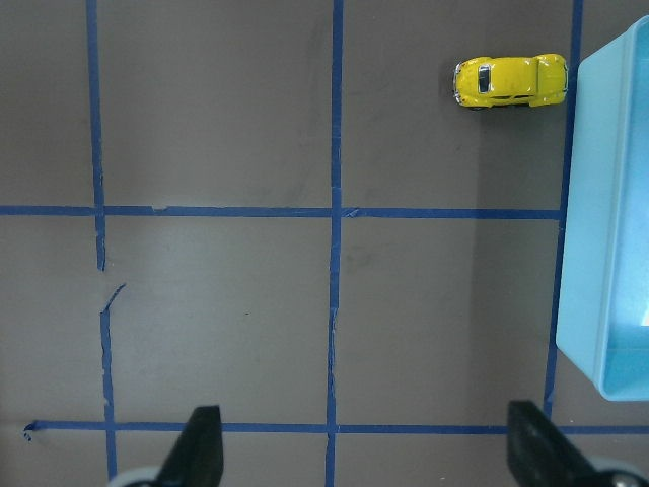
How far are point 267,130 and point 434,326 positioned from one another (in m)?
0.27

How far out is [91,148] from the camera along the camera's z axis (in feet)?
1.57

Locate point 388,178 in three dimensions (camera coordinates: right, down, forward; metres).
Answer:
(0.060, -0.064, 0.485)

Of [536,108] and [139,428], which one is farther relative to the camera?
[139,428]

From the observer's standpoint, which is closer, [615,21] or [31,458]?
[615,21]

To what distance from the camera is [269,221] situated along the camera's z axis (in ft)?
1.61

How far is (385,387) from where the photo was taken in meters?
0.52

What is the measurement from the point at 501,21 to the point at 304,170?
24.6 cm

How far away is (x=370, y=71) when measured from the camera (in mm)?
470

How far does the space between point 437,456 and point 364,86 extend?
0.41 meters

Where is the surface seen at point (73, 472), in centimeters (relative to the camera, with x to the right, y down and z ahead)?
(-29.1, 26.3, 52.8)

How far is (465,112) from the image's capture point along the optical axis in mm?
477

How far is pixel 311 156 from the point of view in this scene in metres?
0.48

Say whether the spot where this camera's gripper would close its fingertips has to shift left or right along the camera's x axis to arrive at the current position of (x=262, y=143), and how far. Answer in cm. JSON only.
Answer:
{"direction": "left", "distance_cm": 8.1}

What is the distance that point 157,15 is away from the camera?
18.16 inches

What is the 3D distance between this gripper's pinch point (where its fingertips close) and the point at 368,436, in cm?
39.8

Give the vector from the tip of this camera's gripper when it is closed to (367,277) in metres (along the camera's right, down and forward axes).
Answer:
(0.028, -0.021, 0.339)

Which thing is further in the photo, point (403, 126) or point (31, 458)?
point (31, 458)

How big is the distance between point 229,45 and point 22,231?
0.29 meters

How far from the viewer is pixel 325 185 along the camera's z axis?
485 millimetres

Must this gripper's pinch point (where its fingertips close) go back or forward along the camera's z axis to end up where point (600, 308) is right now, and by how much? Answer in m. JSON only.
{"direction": "forward", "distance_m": 0.251}

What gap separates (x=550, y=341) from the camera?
0.51 m

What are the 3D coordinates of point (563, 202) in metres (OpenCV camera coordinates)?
(0.243, -0.040, 0.488)

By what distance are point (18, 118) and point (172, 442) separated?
38.1 cm

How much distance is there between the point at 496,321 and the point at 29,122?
20.77 inches
